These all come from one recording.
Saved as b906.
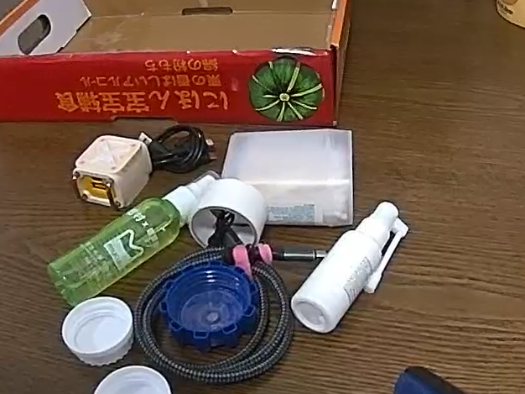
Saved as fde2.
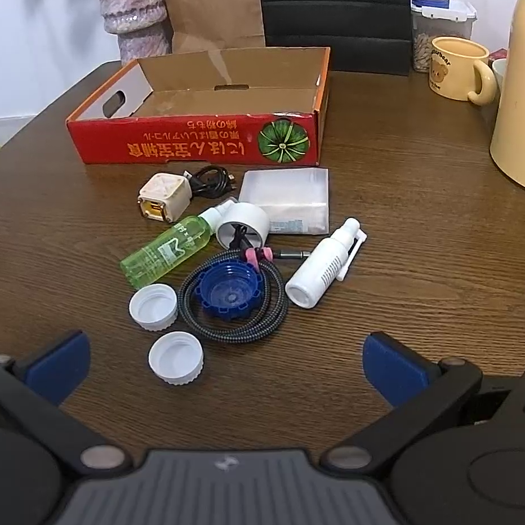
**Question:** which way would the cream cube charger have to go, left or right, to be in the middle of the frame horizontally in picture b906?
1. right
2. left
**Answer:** 1

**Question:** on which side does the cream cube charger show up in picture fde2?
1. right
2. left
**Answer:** 2

